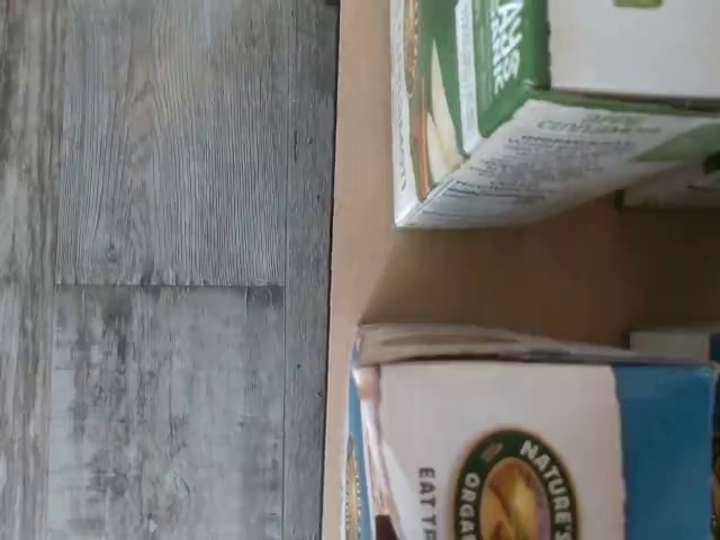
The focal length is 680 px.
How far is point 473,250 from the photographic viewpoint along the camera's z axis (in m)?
0.327

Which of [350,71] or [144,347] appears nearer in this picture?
[350,71]

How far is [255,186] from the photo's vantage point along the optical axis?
405 millimetres

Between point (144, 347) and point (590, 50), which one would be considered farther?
point (144, 347)

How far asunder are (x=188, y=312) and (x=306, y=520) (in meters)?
0.139

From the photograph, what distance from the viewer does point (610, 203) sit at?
13.07 inches

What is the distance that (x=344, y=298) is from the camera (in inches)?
12.82

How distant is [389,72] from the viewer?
330mm

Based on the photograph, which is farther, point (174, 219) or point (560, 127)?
point (174, 219)

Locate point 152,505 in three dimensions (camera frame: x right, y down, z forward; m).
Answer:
(-0.125, 0.128, 0.392)

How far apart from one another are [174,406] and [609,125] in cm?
32.1

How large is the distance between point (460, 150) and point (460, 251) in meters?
0.151

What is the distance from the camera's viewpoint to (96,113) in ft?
1.322

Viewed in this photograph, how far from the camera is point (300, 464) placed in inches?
15.65

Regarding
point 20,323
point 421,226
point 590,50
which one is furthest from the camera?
point 20,323

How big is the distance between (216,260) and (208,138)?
0.073m

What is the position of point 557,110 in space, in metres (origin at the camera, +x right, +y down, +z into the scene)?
(0.036, -0.033, 0.131)

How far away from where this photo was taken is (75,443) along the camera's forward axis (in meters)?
0.391

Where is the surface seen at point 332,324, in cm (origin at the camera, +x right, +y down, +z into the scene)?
(-1.8, 2.0, 32.6)

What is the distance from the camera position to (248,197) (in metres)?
0.405

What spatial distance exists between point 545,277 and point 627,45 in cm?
21.0

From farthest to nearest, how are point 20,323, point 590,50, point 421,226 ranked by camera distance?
point 20,323 > point 421,226 > point 590,50

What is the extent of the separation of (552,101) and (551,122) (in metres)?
0.012
